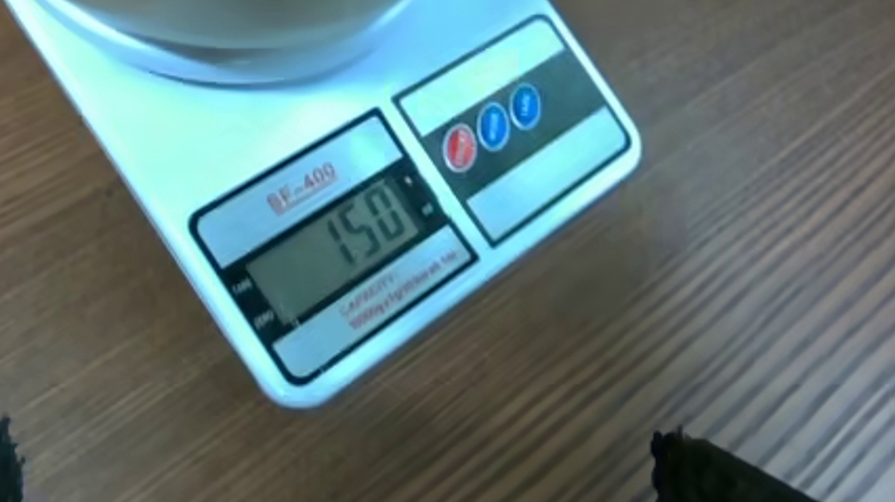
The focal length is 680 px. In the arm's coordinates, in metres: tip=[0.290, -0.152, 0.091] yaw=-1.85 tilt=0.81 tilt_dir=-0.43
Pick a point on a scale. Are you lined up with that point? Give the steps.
Scale: pixel (307, 181)
Going straight down, the gripper lands at: (290, 468)
Gap right in the picture ≈ -0.001 m
Gap up in the picture ≈ 0.079 m
Picture right, in the arm's axes = (cos(yaw), sin(yaw)) = (cos(-1.85), sin(-1.85)) = (-0.276, -0.961)
Picture up, in the arm's axes = (-sin(yaw), cos(yaw)) = (0.961, -0.276)
Move = gap right * picture right + gap up * picture up = -0.001 * (-0.276, -0.961) + 0.079 * (0.961, -0.276) = (0.076, -0.021) m
New position = tip + move = (0.290, -0.152) + (0.076, -0.021) = (0.366, -0.173) m
Length of the move = sqrt(0.076^2 + (-0.021)^2) = 0.079 m
Lined up (within 0.02 m)? 0.079 >= 0.02, so no
